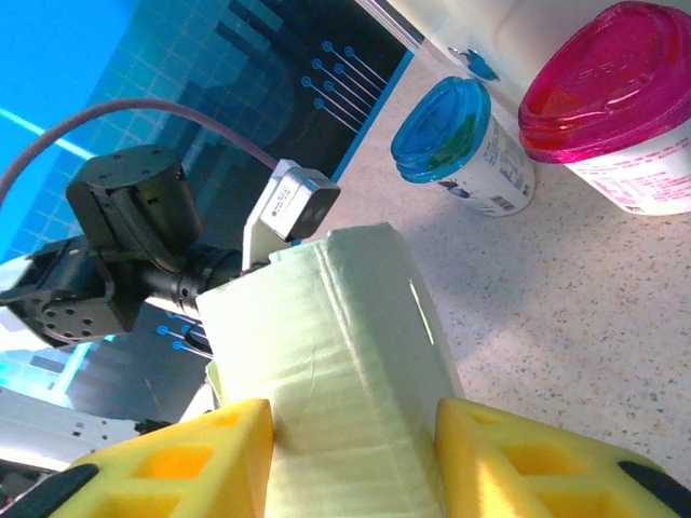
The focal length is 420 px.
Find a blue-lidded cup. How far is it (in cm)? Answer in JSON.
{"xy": [449, 142], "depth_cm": 32.7}
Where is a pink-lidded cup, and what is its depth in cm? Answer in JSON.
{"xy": [606, 110], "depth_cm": 21.2}
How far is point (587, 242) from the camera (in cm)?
31.2
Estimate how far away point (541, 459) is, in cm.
7.1
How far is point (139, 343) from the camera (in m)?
0.80
